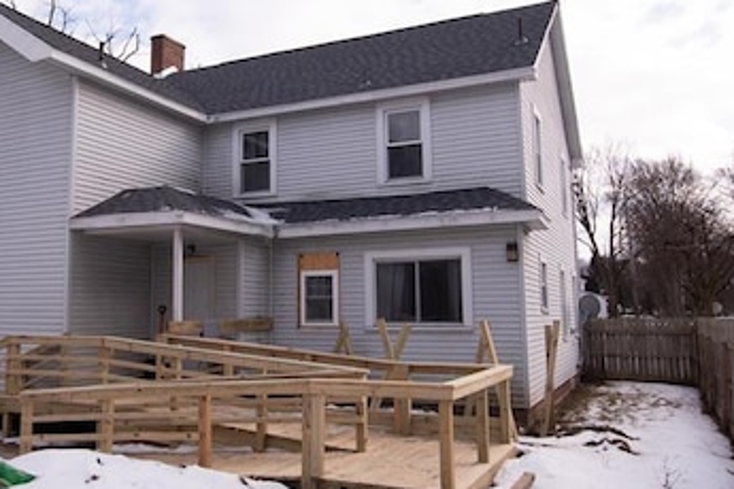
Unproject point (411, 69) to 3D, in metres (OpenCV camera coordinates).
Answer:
(0.82, -3.40, 13.62)

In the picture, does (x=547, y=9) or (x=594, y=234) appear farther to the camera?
(x=594, y=234)

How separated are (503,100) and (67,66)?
297 inches

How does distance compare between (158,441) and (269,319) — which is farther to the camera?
(269,319)

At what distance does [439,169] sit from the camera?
1302 cm

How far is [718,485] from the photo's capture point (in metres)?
7.73

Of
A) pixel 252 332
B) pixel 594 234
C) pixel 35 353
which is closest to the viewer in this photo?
pixel 35 353

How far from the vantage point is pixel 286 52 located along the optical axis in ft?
55.8

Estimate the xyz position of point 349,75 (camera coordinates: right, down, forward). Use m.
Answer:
(-0.39, -3.47, 14.25)

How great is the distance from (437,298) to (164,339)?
4.58m

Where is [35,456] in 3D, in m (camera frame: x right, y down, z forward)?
(-3.08, 1.98, 6.12)

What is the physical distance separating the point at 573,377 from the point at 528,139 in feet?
20.8

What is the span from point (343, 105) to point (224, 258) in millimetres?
3801

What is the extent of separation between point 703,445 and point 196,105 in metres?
10.7

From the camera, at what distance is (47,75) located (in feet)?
37.3

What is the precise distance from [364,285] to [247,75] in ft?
22.1

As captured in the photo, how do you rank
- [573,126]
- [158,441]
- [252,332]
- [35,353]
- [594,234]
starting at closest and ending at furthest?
[158,441], [35,353], [252,332], [573,126], [594,234]

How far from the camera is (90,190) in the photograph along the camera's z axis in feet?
37.2

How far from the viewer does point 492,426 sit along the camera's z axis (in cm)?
971

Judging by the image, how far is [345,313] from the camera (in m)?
12.3

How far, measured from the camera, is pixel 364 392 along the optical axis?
6625 mm

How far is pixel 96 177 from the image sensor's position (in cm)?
1151

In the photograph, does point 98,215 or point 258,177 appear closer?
point 98,215
